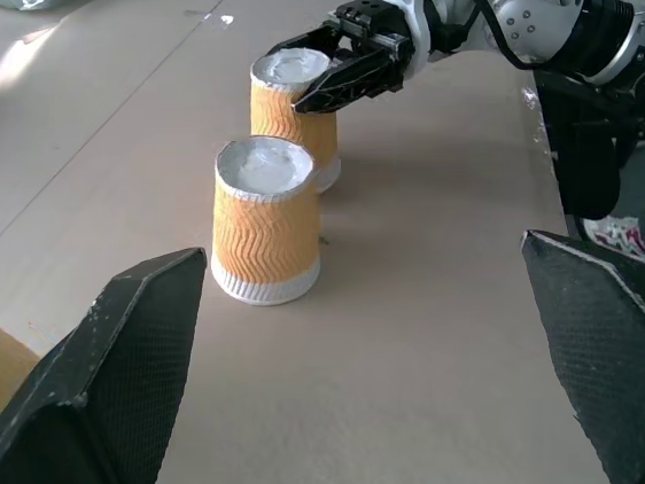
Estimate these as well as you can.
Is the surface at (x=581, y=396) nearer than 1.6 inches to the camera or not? No
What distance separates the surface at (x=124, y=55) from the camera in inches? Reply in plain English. It's about 18.1 inches away.
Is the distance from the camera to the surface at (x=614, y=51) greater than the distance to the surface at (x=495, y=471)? Yes
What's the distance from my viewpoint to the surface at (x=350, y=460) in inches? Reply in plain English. The depth is 9.0 inches.
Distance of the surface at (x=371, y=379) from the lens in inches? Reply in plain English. It's 10.2 inches away.
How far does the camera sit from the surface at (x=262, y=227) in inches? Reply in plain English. 9.7 inches or so.
